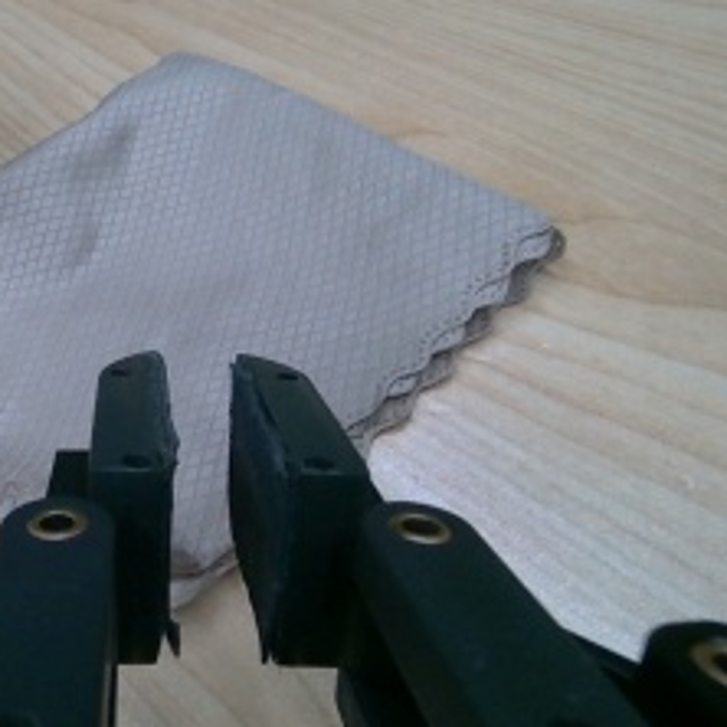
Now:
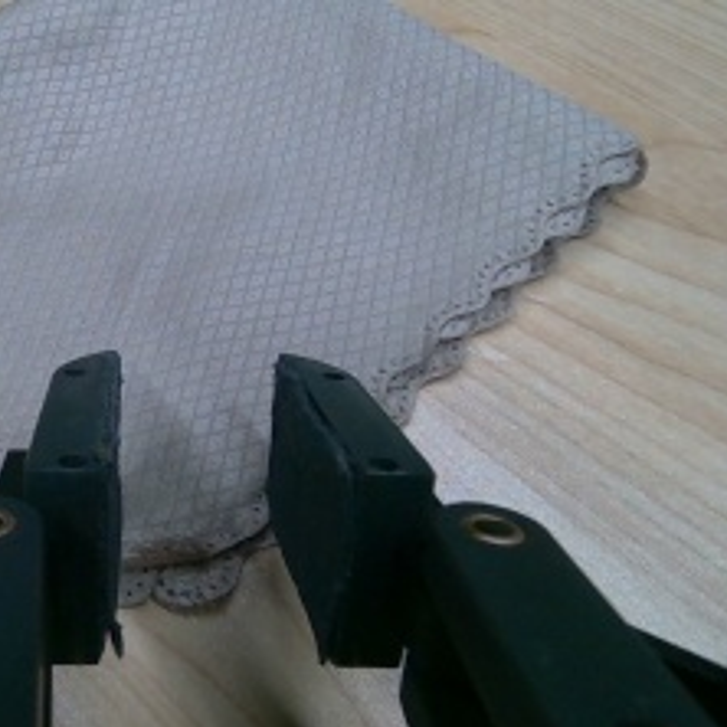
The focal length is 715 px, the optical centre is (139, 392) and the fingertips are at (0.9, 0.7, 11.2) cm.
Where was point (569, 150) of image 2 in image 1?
[493, 233]
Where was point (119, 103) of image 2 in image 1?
[128, 213]
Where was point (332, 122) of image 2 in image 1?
[301, 220]
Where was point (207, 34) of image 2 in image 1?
[199, 154]
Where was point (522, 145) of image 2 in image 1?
[454, 232]
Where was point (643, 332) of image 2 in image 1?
[566, 381]
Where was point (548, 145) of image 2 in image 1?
[475, 230]
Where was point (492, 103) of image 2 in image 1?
[430, 197]
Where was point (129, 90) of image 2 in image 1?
[136, 202]
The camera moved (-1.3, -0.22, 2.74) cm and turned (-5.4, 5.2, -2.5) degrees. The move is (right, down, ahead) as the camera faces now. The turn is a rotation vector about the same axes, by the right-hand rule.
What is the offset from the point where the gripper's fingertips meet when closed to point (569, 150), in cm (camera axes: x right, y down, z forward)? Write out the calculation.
In image 1: (493, 233)
Lens distortion: small
With the camera's turn undone = (493, 233) rotated by (5.4, -5.2, 2.5) degrees = (431, 183)
Disparity in x = 431 − 569 = -138 px
Pixels from centre = 431 − 139 = 292 px
Depth = (focal length × move right − pixels from centre × move ahead) / disparity = (715 × (-1.3) − 292 × 2.74) / (-138) = (-929.5 − 800.08) / (-138) = -1729.58 / (-138) = 12.5 cm
Right of the camera = (x − centre x) × depth / focal length = (569 − 139) × 12.5 / 715 = 7.5 cm
Down from the camera = (y − centre y) × depth / focal length = (150 − 392) × 12.5 / 715 = -4.2 cm
From the fingertips = (right, down, depth) − fingertips = (7.5, -4.2, 12.5) − (0.9, 0.7, 11.2) = (6.6, -4.9, 1.3) cm
If I closed now, would that point be between the fingertips? no
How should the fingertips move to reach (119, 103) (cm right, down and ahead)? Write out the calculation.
In image 1: (128, 213)
Lens distortion: small
With the camera's turn undone = (128, 213) rotated by (5.4, -5.2, 2.5) degrees = (71, 137)
Disparity in x = 71 − 119 = -48 px
Pixels from centre = 71 − 139 = -68 px
Depth = (focal length × move right − pixels from centre × move ahead) / disparity = (715 × (-1.3) − (-68) × 2.74) / (-48) = (-929.5 − (-186.32)) / (-48) = -743.18 / (-48) = 15.5 cm
Right of the camera = (x − centre x) × depth / focal length = (119 − 139) × 15.5 / 715 = -0.4 cm
Down from the camera = (y − centre y) × depth / focal length = (103 − 392) × 15.5 / 715 = -6.3 cm
From the fingertips = (right, down, depth) − fingertips = (-0.4, -6.3, 15.5) − (0.9, 0.7, 11.2) = (-1.3, -7.0, 4.3) cm
If I closed now, would that point be between the fingertips? no
